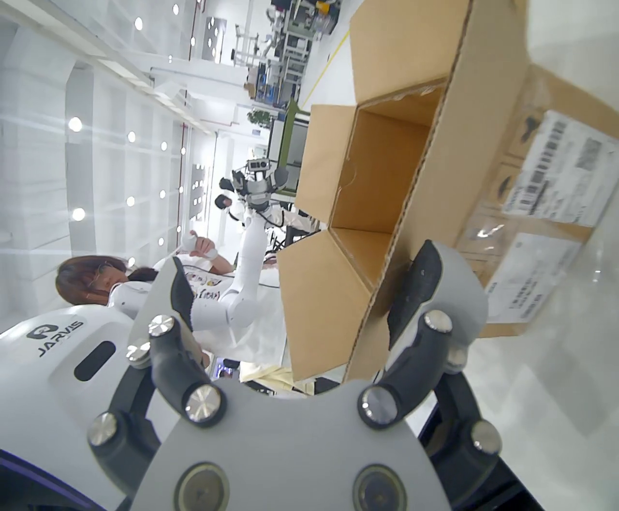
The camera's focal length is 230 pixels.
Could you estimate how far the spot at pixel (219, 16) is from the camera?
5242 millimetres
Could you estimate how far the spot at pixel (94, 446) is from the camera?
53 millimetres
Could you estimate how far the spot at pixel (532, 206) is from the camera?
171 millimetres
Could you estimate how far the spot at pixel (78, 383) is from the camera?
265 millimetres
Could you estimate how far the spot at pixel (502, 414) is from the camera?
256 millimetres
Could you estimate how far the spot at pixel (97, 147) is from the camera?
4189 millimetres
